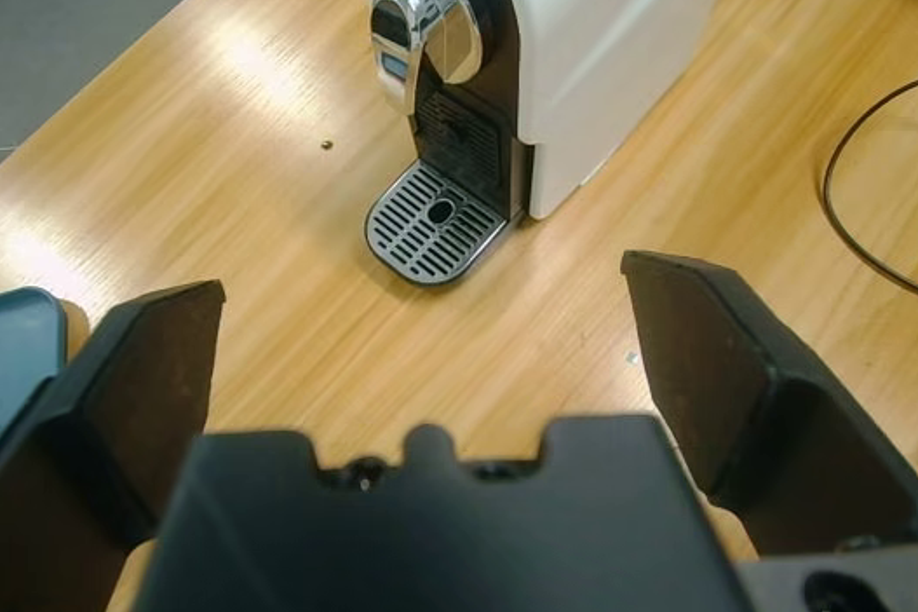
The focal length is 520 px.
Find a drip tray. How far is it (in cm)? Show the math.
Position in the image: (427, 227)
Edge pixels: (383, 193), (473, 263)
Size in the image = √((473 - 383)² + (263 - 193)²) = 114 px
Real size ≈ 8.2 cm
Depth = focal length · real size / size in the image = 520 · 8.2 / 114 = 37.4 cm
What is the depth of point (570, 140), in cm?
29.8
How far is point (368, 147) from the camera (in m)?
0.41
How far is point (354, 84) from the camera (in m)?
0.43
